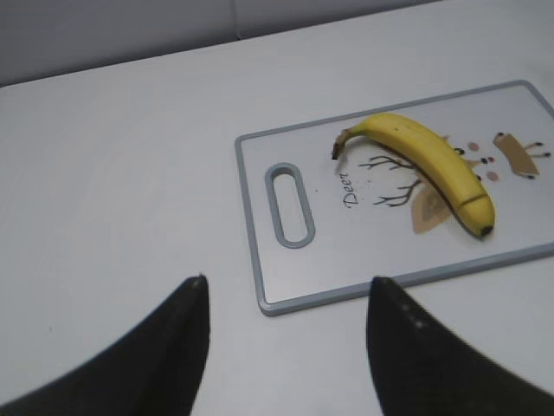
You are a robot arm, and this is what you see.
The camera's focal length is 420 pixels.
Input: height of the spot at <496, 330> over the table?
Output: 0.0 inches
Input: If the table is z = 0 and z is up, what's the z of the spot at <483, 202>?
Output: 1.3 inches
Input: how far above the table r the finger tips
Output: 9.9 inches
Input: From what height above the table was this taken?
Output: 14.4 inches
